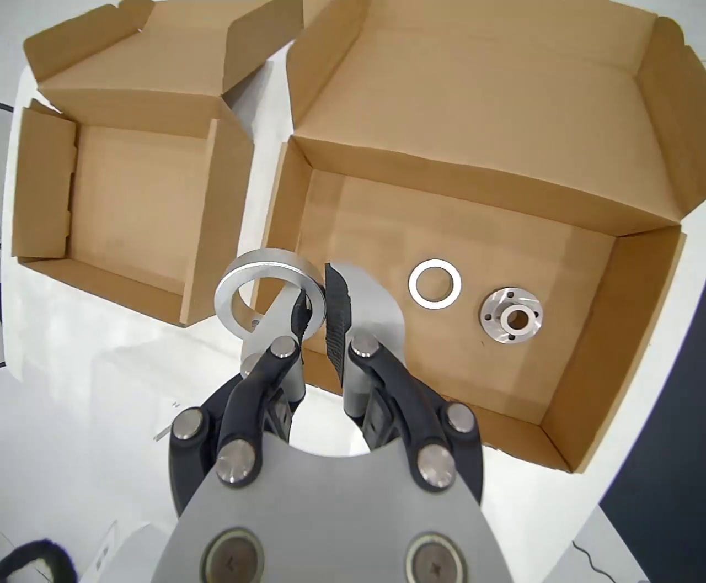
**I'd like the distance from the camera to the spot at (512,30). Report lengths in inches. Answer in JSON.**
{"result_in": 10.2}

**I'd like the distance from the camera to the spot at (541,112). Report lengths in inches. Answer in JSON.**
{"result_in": 8.3}

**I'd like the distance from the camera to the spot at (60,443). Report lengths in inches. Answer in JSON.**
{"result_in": 19.9}

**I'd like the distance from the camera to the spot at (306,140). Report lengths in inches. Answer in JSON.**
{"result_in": 8.9}

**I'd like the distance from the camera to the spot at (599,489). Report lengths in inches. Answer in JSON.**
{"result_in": 10.3}

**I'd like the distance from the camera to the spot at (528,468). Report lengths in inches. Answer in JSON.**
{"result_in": 10.9}

